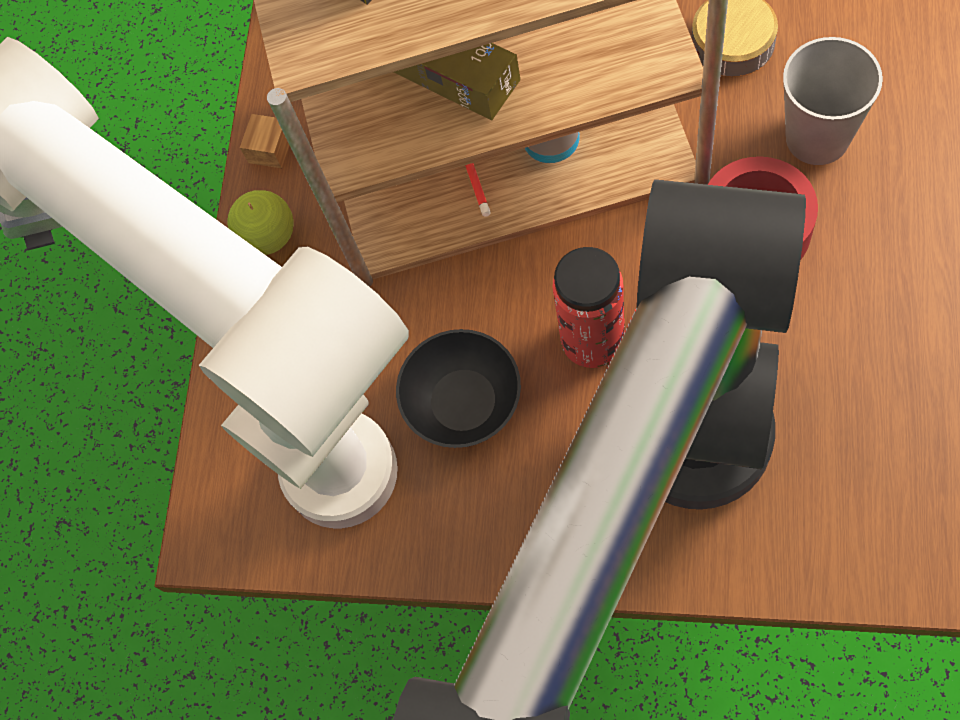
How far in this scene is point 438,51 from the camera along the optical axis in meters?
0.950

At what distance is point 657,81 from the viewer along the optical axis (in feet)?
3.609

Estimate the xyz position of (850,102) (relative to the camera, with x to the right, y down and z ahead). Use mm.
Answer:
(359, -250, 1224)

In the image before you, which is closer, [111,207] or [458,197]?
[111,207]

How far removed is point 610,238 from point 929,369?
0.323 metres

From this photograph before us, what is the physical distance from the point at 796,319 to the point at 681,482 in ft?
0.674

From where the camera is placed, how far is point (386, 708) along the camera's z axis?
1717 mm

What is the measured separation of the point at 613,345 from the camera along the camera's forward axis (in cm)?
115.4

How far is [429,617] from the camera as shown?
69.12 inches

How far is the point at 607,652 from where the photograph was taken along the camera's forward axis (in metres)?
1.710

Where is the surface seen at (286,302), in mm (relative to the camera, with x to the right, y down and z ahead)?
(-106, -31, 689)

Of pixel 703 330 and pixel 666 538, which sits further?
pixel 666 538

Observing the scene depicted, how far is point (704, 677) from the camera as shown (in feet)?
5.522

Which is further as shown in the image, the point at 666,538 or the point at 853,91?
the point at 853,91

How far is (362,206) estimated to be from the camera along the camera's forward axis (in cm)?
127.4

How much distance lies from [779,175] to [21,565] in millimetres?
1257

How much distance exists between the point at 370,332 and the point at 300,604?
1162 millimetres
